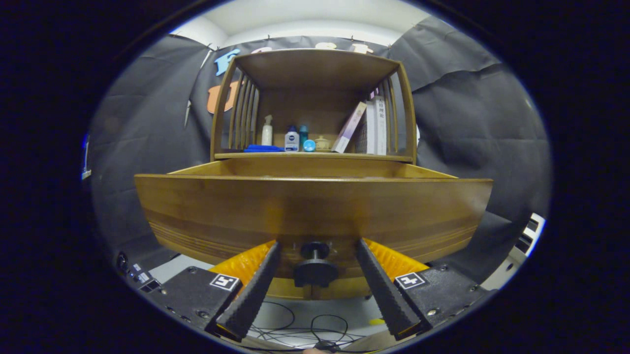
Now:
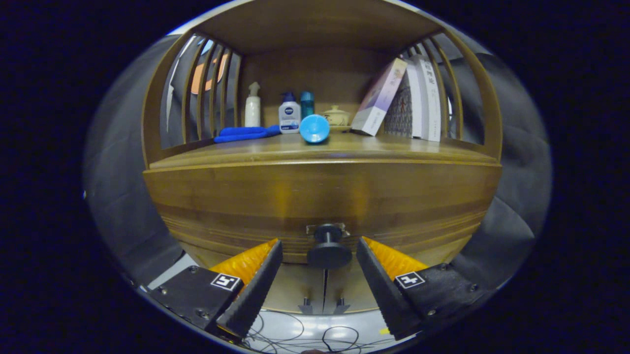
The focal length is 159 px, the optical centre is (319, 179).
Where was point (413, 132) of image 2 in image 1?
[368, 152]
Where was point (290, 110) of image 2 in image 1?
[292, 137]
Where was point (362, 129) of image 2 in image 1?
[336, 150]
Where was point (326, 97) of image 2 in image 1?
[316, 128]
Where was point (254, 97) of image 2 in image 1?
[268, 125]
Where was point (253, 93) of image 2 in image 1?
[267, 122]
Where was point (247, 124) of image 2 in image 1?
[263, 144]
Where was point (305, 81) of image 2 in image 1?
[303, 117]
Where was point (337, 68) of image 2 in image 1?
[325, 108]
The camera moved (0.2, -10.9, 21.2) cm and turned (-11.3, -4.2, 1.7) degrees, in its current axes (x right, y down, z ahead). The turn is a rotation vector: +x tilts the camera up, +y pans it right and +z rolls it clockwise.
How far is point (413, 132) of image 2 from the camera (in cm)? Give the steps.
In image 1: (368, 152)
Lens distortion: too large to triangulate
Depth: about 28.9 cm
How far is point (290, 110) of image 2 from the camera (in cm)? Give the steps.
In image 1: (292, 137)
Lens distortion: too large to triangulate
Depth: about 37.5 cm
